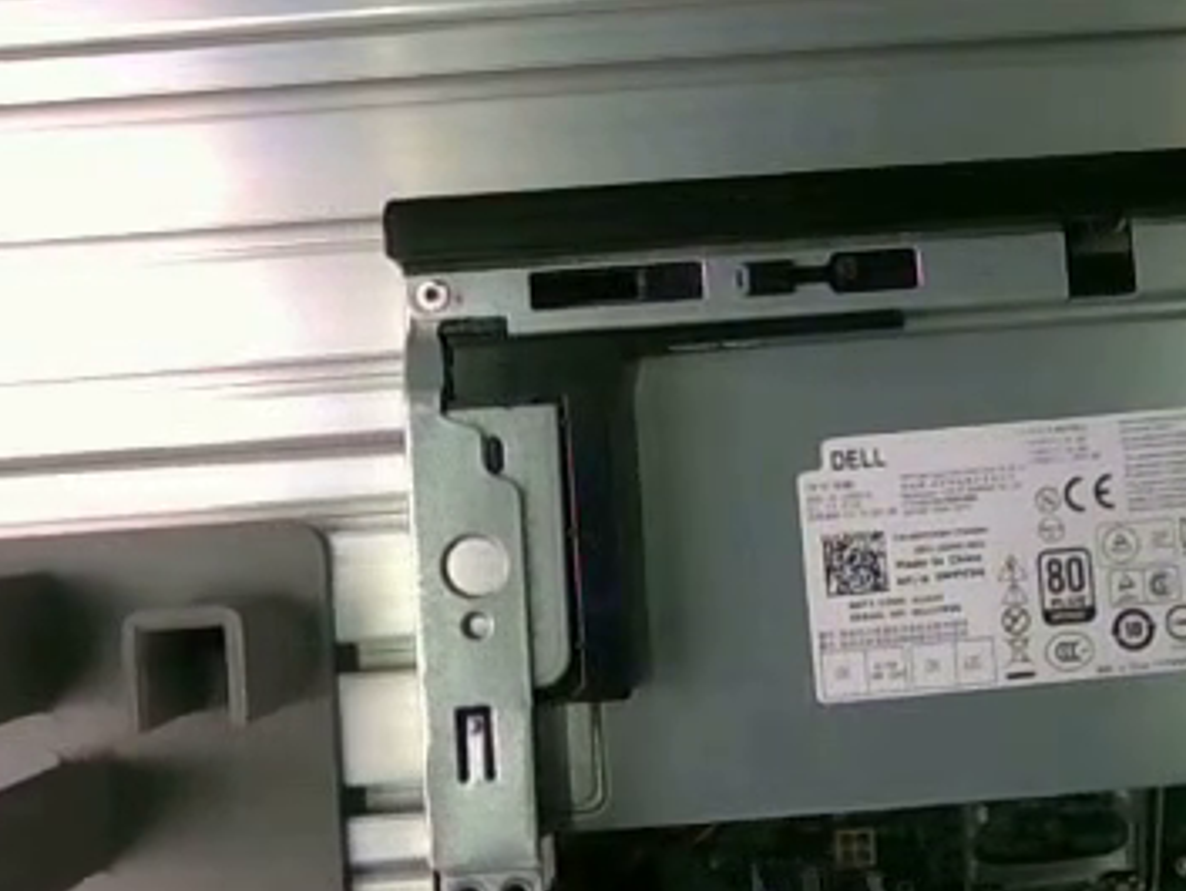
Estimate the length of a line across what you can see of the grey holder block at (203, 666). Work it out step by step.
Real size ~ 5.1 cm
Endpoints: (126, 671), (314, 659)
Apparent size = sqrt((314 - 126)**2 + (671 - 659)**2) = 188 px
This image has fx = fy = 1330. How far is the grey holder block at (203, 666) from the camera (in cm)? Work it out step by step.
Depth = focal length * real size / apparent size = 1330 * 5.1 / 188 = 36.1 cm
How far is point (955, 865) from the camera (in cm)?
34.9
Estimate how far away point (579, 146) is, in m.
0.38
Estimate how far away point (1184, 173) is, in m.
0.21
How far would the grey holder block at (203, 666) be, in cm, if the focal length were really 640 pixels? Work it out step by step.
Depth = focal length * real size / apparent size = 640 * 5.1 / 188 = 17.4 cm
